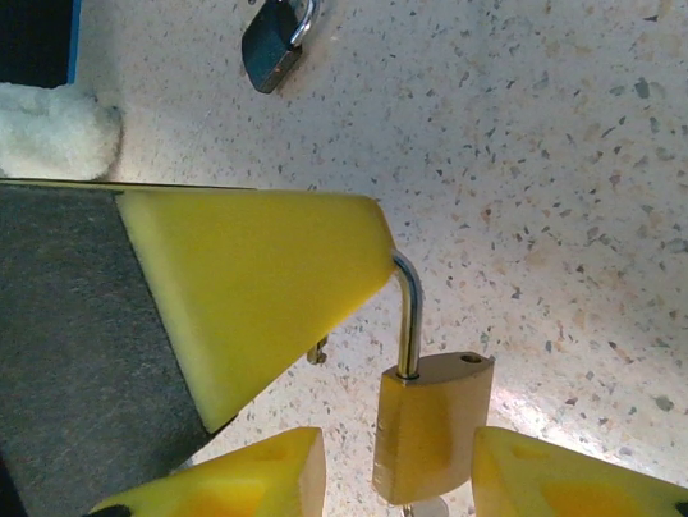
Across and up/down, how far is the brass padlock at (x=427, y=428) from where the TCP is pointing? 0.5 cm right; 0.5 cm up
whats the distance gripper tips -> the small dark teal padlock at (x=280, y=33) 18.0 cm
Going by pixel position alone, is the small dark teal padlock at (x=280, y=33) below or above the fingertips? above
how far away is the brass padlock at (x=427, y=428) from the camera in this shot 9.2 cm
